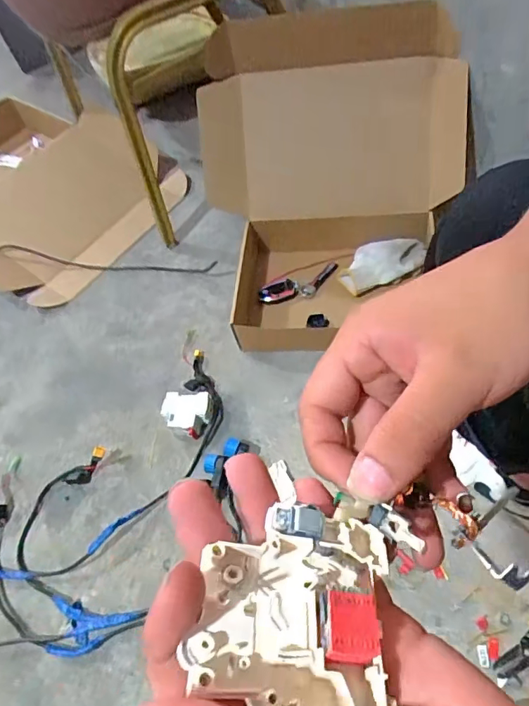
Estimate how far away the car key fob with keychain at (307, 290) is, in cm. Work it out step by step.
Edges: (258, 296), (337, 268)
True size ≈ 17.2 cm
Size in pixels = sqrt((337 - 258)^2 + (296 - 268)^2) = 84 px
Focal length ≈ 490 px
Depth = focal length * true size / size in pixels = 490 * 17.2 / 84 = 100.3 cm
